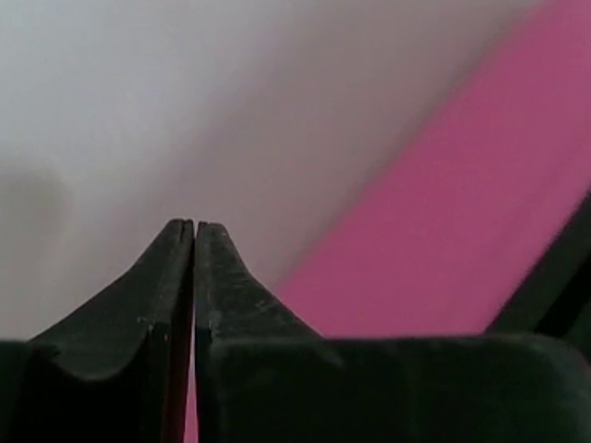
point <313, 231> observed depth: 10.0 inches.
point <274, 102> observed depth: 9.3 inches.
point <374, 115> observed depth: 10.2 inches.
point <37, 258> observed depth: 8.0 inches.
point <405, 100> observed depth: 10.5 inches.
